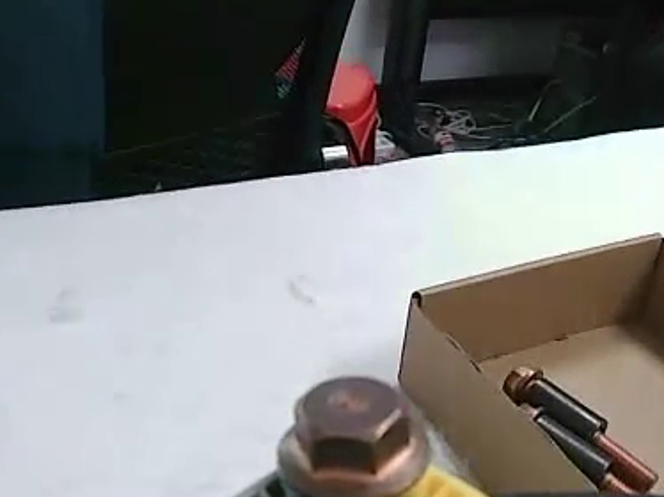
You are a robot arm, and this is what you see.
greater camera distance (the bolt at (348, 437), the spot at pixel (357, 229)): the spot at pixel (357, 229)
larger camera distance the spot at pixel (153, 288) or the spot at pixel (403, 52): the spot at pixel (403, 52)
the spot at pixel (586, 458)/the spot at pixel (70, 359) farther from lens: the spot at pixel (70, 359)
